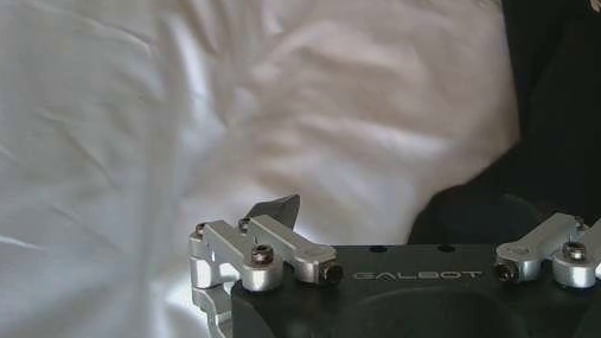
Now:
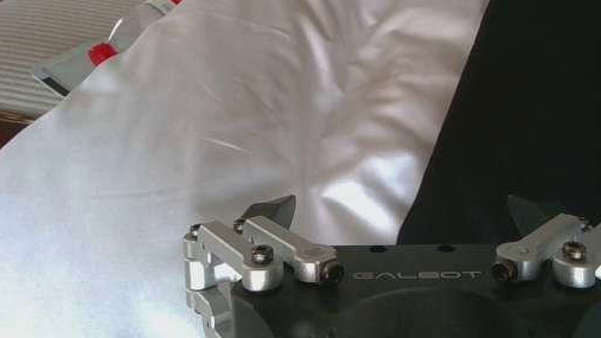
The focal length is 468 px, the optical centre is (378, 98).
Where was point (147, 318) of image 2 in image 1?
out of view
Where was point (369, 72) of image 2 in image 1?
[263, 100]
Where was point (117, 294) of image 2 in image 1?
out of view
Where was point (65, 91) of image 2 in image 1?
out of view
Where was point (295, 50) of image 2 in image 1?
[157, 67]
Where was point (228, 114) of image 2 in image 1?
[17, 176]
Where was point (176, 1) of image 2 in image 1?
out of view
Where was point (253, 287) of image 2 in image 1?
moved
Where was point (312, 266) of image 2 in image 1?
moved
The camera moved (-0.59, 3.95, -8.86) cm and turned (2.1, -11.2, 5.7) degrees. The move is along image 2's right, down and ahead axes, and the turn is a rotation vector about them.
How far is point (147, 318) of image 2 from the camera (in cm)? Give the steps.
Same point in image 1: out of view, so can't triangulate
Estimated depth ~ 20.0 cm
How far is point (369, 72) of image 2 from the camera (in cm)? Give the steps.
Same point in image 1: (263, 100)
Lens distortion: small
Corrected for the turn = (263, 100) rotated by (-2.1, 11.2, -5.7) degrees = (358, 124)
Parallax in y = 124 - 72 = 52 px
Pixels from centre = 124 - 98 = 26 px
Depth = (focal length * move down - pixels from centre * move ahead) / parallax = (468 * 3.95 - 26 * (-8.86)) / 52 = (1848.6 - (-230.36)) / 52 = 2078.96 / 52 = 40.0 cm
